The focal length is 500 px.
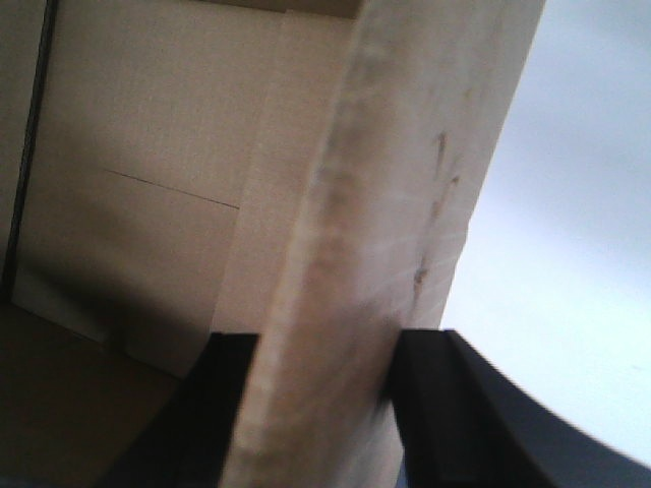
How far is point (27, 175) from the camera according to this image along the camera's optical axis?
0.397 m

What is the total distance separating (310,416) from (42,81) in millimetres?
403

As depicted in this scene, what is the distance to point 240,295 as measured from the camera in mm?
341

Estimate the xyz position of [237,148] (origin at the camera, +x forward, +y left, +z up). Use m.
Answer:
(0.334, 0.057, 0.052)

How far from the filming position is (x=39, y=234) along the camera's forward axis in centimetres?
39.4

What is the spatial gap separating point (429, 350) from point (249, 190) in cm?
25.1

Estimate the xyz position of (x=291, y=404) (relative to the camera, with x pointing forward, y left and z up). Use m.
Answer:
(0.065, 0.004, -0.023)

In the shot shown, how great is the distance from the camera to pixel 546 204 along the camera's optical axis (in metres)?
0.415

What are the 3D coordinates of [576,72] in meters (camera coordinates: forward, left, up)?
(0.392, -0.196, 0.120)

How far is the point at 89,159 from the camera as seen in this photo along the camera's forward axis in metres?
0.379

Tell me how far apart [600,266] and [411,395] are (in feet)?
1.229

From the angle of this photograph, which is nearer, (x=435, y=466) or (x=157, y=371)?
(x=435, y=466)

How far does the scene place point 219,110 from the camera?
1.097ft

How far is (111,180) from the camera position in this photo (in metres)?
0.374

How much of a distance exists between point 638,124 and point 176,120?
1.119ft

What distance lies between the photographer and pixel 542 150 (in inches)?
15.97

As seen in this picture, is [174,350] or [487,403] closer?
[487,403]

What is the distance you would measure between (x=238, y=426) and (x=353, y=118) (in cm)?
4.2

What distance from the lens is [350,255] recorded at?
0.069 meters

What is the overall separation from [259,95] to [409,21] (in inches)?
10.80
